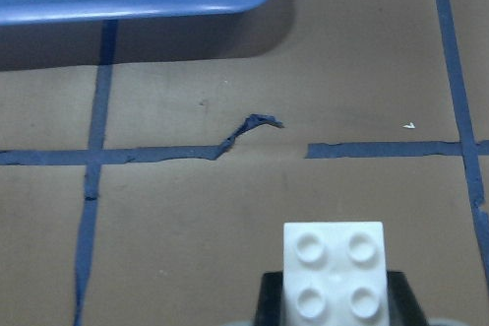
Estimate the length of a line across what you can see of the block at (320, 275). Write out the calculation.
Real size ≈ 3.3 cm
Endpoints: (283, 276), (385, 275)
Size in pixels = √((385 − 283)² + (276 − 275)²) = 102 px
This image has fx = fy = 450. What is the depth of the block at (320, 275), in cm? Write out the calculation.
Depth = focal length × real size ÷ size in pixels = 450 × 3.3 ÷ 102 = 14.6 cm
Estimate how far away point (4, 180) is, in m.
0.28
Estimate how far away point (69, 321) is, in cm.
25.4
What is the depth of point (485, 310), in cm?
25.9
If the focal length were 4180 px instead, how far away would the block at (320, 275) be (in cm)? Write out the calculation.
Depth = focal length × real size ÷ size in pixels = 4180 × 3.3 ÷ 102 = 135.2 cm
